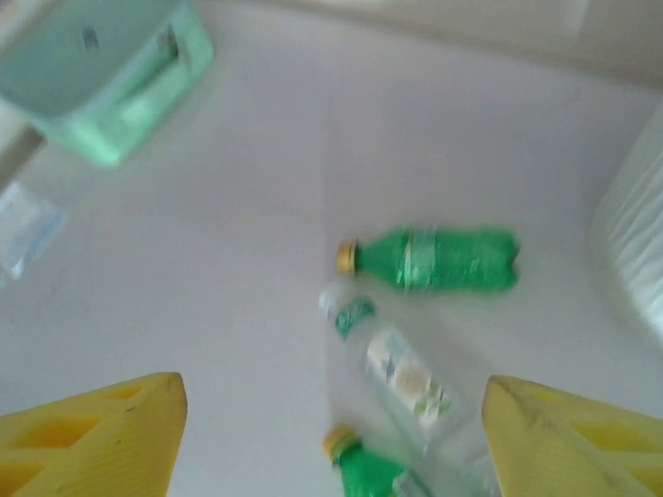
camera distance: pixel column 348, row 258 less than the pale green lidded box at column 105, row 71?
yes
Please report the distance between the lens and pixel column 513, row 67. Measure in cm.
around 48.5 centimeters
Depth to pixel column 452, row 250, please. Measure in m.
around 0.348 meters
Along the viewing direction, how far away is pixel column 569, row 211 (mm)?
around 400 millimeters
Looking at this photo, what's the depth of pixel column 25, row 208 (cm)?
around 54.9 centimeters
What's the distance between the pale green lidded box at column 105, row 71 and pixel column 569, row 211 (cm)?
around 55.4 centimeters
